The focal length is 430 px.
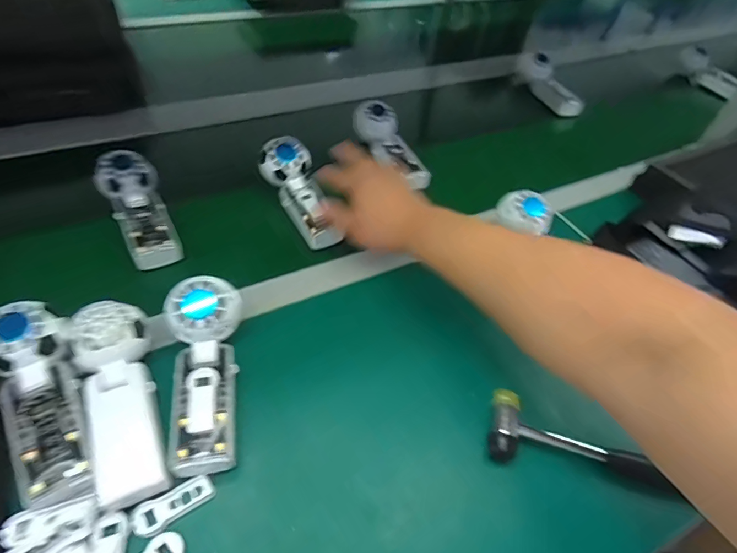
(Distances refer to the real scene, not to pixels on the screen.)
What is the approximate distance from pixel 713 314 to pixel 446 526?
9.76 inches

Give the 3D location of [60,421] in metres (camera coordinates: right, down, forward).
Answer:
(-0.239, 0.113, 0.338)

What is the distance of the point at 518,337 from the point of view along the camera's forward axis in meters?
0.374

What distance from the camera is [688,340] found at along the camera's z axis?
26.9 cm

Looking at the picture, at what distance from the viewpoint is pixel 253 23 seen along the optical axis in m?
1.078

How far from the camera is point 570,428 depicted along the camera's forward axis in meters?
0.412

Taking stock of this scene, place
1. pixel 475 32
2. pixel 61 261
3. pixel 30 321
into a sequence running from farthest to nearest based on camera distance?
1. pixel 475 32
2. pixel 61 261
3. pixel 30 321

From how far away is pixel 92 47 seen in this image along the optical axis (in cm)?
74.2

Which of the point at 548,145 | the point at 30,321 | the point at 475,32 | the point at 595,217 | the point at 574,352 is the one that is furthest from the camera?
the point at 475,32

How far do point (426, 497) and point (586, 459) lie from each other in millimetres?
144

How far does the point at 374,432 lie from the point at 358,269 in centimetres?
18.4

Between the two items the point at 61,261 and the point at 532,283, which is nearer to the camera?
the point at 532,283

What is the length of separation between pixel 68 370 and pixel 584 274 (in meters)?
0.424

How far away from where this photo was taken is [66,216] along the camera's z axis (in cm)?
53.9

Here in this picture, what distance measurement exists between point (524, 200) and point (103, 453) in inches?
19.50

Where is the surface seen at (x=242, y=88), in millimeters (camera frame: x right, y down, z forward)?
(-339, -503, 1166)

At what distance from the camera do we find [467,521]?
1.160ft

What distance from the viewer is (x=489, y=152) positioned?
101.1 centimetres

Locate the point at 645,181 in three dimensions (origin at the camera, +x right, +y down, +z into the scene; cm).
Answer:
(40.5, -13.9, 63.7)

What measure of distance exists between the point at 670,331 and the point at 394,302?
0.241 m

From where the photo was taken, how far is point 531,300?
13.79 inches

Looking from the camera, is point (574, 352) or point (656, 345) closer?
point (656, 345)

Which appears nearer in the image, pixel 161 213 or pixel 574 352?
pixel 574 352
